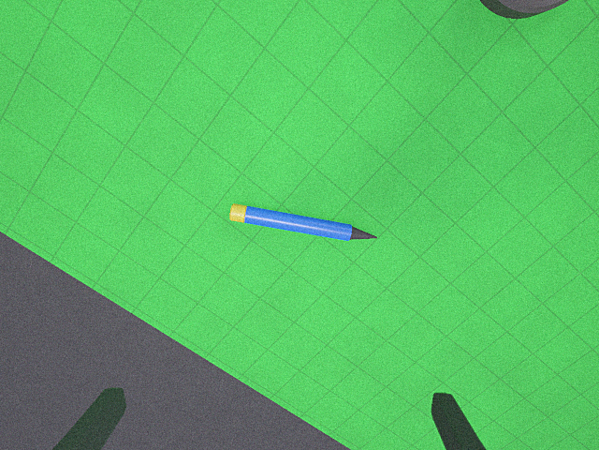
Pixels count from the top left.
> Give the distance from the end effector fingertips to the marker. In millimeters, please.
I estimate 197 mm.
> Is the surface at x=201, y=181 less than 400 mm from the gripper's fingertips? Reply YES or NO.
YES.
> lateral/vertical alignment correction for the surface at x=261, y=15
In millimeters, please.
27 mm to the left and 165 mm up in the gripper's own frame.
